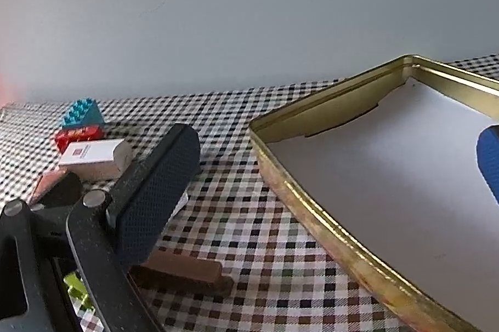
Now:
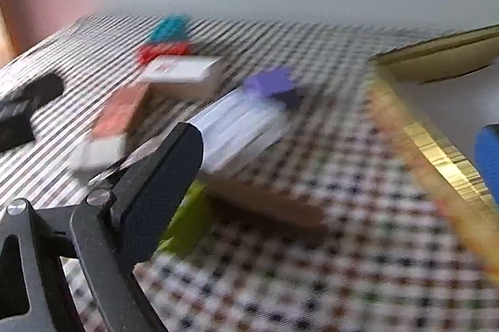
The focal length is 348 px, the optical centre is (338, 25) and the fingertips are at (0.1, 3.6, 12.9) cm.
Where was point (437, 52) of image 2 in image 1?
[318, 104]
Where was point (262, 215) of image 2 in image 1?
[176, 276]
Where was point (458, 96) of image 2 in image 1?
[344, 143]
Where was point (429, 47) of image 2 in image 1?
[310, 102]
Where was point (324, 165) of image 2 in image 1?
[225, 225]
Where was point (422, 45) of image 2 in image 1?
[302, 101]
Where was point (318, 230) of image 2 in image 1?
[225, 284]
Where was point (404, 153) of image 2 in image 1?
[291, 206]
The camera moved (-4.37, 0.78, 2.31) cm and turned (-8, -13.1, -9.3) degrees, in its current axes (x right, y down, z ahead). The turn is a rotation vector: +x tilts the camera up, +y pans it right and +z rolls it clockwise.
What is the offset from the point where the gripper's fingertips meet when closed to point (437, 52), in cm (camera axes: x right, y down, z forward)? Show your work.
In image 1: (318, 104)
Lens distortion: too large to triangulate
Depth by eye ≈ 28.9 cm
Right of the camera ≈ 8.5 cm
Down from the camera ≈ 2.3 cm
From the fingertips = (right, down, depth) - fingertips = (8.5, 2.3, 28.9) - (0.1, 3.6, 12.9) = (8.4, -1.3, 16.0) cm
Between the fingers? no
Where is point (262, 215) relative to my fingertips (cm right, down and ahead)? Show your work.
In image 1: (176, 276)
Lens distortion: too large to triangulate
Depth by eye ≈ 18.5 cm
Right of the camera ≈ -4.6 cm
Down from the camera ≈ 11.6 cm
From the fingertips = (right, down, depth) - fingertips = (-4.6, 11.6, 18.5) - (0.1, 3.6, 12.9) = (-4.7, 8.0, 5.6) cm
Between the fingers? no
